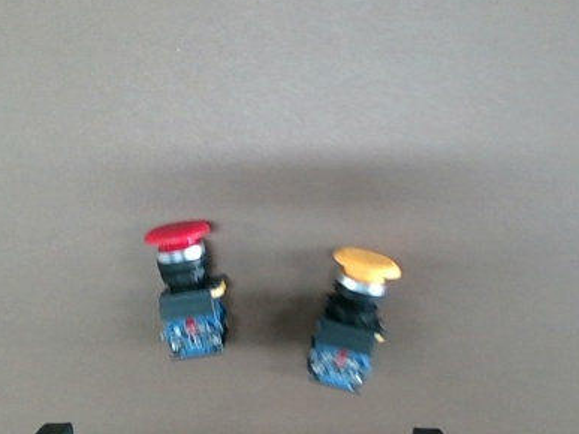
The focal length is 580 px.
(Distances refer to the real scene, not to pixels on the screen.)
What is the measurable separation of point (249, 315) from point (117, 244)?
9.4 centimetres

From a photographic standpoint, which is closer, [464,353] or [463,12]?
[463,12]

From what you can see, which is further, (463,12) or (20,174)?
(20,174)

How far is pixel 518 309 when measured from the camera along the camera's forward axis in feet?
1.185

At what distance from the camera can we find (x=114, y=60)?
0.349 m

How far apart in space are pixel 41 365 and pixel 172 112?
0.189m

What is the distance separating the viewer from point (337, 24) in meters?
0.341

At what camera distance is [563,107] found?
343 millimetres

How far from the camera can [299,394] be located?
1.229 feet

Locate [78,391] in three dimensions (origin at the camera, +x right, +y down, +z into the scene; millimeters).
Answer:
(-140, 116, 380)

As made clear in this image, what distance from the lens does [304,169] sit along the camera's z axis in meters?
0.354

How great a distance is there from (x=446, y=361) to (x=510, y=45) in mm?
196

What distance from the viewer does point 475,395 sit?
37.0cm

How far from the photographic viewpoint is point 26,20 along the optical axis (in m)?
0.347

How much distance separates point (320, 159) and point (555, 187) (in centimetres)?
14.3

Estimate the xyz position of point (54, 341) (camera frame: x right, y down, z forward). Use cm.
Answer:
(-15.4, 8.2, 37.6)

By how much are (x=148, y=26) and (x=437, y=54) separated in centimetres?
17.1

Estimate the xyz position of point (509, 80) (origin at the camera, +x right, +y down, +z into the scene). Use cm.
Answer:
(12.9, -8.0, 34.2)

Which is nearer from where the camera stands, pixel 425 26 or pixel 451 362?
pixel 425 26

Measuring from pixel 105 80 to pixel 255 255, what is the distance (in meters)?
0.140

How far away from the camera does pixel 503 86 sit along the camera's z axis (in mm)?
342
